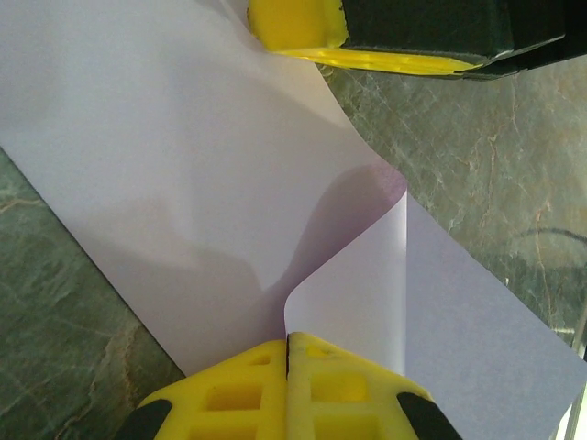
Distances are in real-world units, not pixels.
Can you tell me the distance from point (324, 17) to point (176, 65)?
41mm

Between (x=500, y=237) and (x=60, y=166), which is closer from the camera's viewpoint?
(x=60, y=166)

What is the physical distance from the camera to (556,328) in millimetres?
221

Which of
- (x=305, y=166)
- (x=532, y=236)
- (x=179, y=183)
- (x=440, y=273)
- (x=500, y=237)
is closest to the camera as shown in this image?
(x=179, y=183)

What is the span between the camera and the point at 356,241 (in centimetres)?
12.6

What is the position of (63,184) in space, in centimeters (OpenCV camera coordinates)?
(-4.8, -0.8, 7.6)

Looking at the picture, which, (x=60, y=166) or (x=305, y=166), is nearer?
(x=60, y=166)

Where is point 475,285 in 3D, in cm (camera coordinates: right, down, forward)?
(8.2, 2.8, 15.7)

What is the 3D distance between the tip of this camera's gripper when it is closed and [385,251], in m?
0.057

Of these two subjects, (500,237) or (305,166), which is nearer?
(305,166)

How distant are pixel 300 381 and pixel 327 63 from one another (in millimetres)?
100

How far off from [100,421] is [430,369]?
0.366 feet

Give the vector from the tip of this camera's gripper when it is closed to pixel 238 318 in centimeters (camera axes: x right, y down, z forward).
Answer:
(-1.5, -0.9, 0.0)

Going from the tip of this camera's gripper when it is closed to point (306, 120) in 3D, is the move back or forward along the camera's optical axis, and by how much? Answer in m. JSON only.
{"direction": "forward", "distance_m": 0.029}

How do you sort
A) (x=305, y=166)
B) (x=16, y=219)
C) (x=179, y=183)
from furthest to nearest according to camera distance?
1. (x=305, y=166)
2. (x=179, y=183)
3. (x=16, y=219)

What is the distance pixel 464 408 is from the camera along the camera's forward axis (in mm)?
140

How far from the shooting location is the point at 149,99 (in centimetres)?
9.0

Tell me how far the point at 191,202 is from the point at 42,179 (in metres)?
0.032

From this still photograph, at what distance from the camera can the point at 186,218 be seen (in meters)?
0.091

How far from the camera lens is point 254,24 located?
0.106m

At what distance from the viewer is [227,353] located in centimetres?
9.1

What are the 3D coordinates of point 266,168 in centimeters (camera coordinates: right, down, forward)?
(-0.7, -1.6, 10.8)

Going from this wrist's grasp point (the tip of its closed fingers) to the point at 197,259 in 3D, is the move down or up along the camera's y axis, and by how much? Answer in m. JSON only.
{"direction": "up", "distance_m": 0.025}

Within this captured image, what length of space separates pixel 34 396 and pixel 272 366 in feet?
0.147

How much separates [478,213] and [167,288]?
6.44 inches

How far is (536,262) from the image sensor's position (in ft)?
0.724

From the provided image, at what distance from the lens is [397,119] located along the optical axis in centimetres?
15.6
